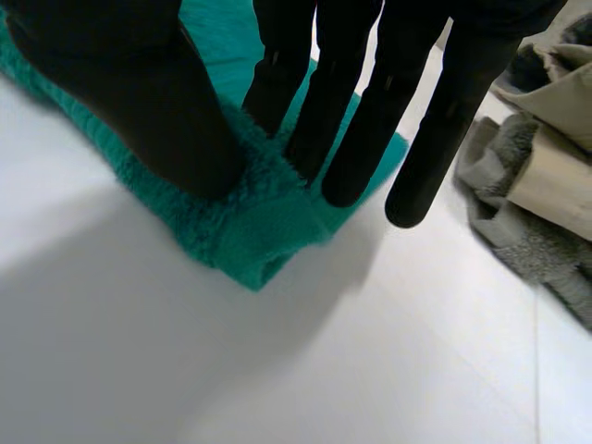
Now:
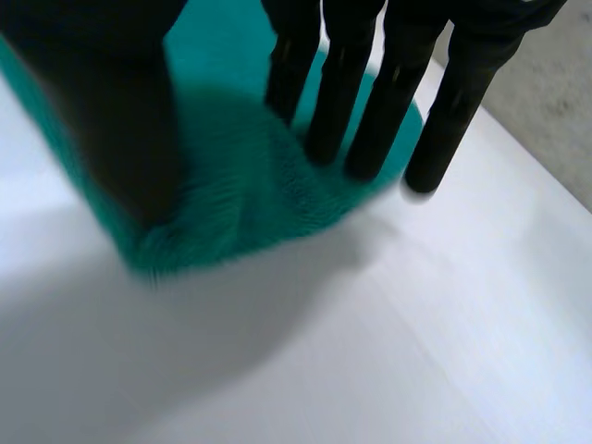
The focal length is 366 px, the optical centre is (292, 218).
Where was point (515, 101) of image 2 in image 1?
out of view
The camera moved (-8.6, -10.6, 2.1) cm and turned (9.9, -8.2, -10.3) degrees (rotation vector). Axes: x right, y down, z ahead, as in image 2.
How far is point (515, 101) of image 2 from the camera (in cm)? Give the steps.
In image 1: out of view, so can't triangulate
Depth ≈ 58.2 cm
